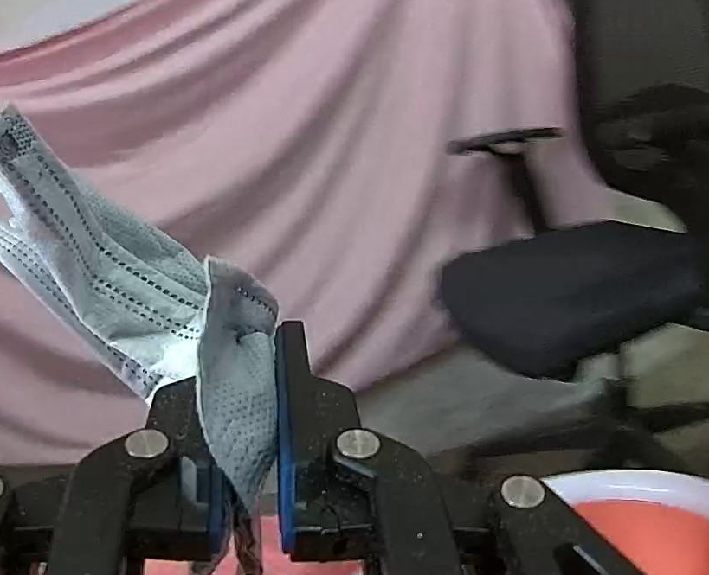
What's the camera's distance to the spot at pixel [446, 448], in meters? Roughly 1.243 meters from the viewpoint.
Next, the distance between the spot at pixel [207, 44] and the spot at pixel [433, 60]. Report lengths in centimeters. 46.2 centimeters or so.
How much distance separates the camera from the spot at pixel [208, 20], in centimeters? The spot at pixel [208, 20] sits about 93.9 centimeters away.
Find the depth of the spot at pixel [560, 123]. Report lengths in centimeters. 103.2 centimeters or so.
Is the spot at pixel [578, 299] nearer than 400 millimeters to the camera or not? No
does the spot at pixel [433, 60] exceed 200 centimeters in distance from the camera No
